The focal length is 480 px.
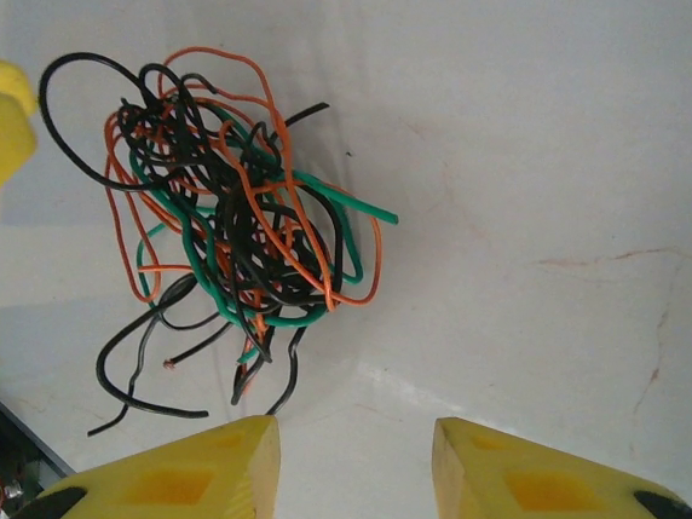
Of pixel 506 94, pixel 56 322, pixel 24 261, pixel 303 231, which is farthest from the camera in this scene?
pixel 24 261

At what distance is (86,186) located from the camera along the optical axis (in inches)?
11.64

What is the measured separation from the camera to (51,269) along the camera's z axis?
32.9cm

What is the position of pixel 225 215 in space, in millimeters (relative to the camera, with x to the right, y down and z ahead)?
(-41, -15, 162)

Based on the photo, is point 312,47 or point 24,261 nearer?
point 312,47

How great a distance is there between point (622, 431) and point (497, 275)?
0.058m

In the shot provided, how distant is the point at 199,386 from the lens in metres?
0.244

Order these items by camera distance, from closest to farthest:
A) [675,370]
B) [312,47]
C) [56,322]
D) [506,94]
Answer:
[675,370] → [506,94] → [312,47] → [56,322]

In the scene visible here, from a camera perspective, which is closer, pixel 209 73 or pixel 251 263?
pixel 251 263

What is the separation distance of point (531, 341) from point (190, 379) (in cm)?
17.5

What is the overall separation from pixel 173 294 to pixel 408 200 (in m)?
0.139

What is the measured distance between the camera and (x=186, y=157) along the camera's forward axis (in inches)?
6.54

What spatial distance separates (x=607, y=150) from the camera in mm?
135

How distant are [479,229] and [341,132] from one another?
0.220 feet

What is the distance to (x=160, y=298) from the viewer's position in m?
0.255

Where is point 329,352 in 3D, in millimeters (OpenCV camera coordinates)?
(-7, 38, 195)

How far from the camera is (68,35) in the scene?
298 millimetres

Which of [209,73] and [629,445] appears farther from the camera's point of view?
[209,73]

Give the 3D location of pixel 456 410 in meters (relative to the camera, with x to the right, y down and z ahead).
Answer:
(0.039, 0.053, 0.165)

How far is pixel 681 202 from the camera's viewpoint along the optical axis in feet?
0.413

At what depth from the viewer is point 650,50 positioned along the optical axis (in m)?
0.128

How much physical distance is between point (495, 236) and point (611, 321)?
0.042 meters

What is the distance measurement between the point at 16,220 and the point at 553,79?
0.377 m
